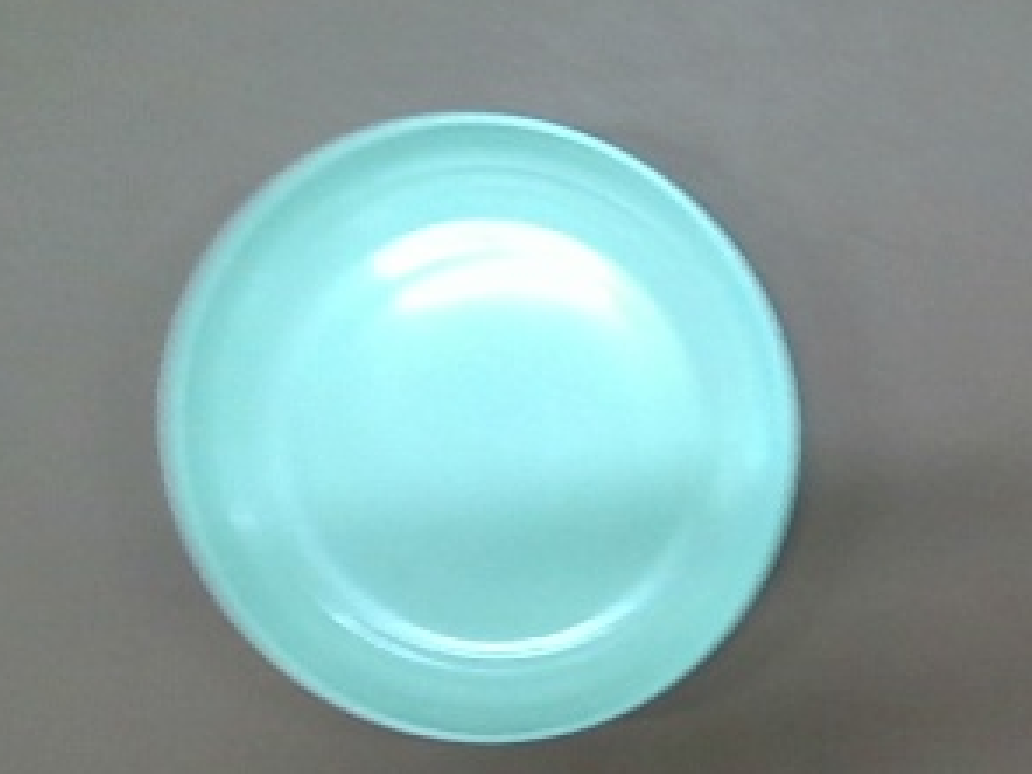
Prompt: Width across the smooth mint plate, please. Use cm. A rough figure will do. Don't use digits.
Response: Twenty centimetres.

